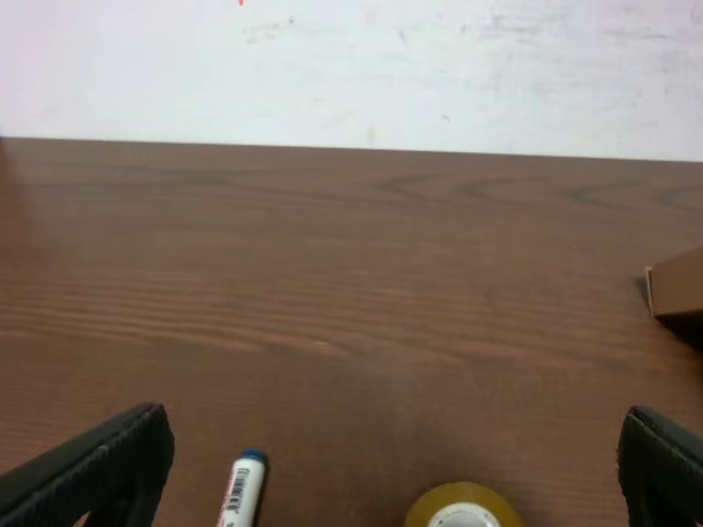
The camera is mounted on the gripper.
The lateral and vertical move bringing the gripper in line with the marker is 6.7 cm left and 12.1 cm down.
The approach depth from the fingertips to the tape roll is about 7.4 cm.
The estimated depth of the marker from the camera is 22.0 cm.
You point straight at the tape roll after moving 3.5 cm right and 11.9 cm down.
